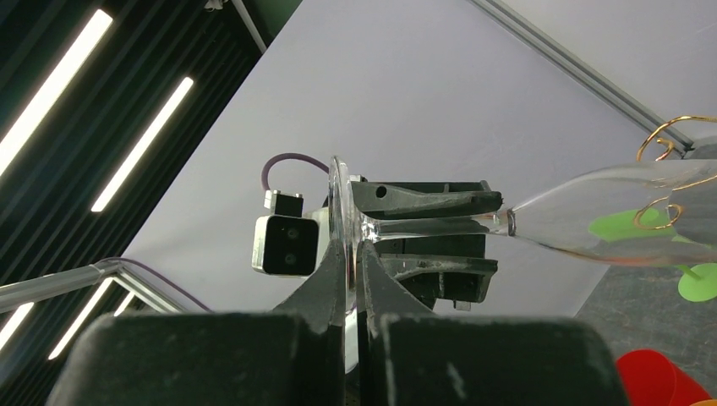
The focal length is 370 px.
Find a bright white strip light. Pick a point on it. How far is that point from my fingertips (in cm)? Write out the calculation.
Where the fingertips would meet: pixel (352, 245), depth ≈ 15.0 cm
Bright white strip light: pixel (160, 120), depth ≈ 261.3 cm
Ahead = object depth - fingertip depth = 261.3 - 15.0 = 246.3 cm
Right of the fingertips ≈ -141.1 cm
Down from the fingertips ≈ -61.8 cm
Total distance = √(ahead² + right² + down²) = √(246.3² + (-141.1)² + (-61.8)²) = 290.5 cm
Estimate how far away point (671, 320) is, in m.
0.601
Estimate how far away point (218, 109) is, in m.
3.207
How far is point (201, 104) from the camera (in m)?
2.952
